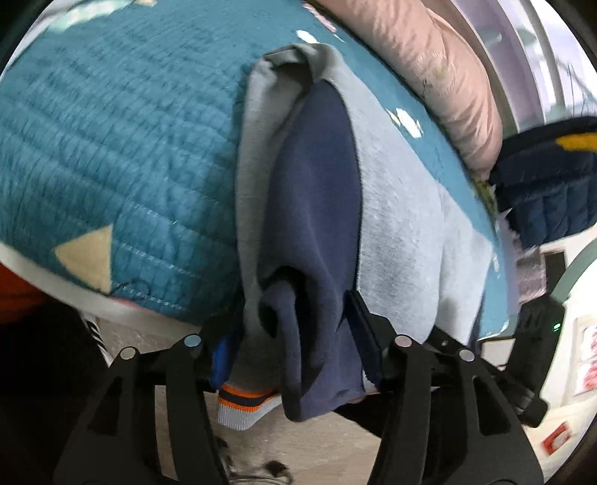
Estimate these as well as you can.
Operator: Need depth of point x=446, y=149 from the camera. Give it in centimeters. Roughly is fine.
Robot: 52 cm.
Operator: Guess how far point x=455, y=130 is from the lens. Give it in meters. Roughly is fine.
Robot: 0.50 m.
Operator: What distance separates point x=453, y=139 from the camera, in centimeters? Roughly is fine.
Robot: 55 cm.
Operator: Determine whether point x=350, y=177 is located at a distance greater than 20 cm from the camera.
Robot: No.
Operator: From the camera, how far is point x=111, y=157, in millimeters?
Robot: 87 mm.
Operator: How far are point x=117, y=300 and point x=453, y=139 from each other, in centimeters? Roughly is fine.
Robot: 81 cm.
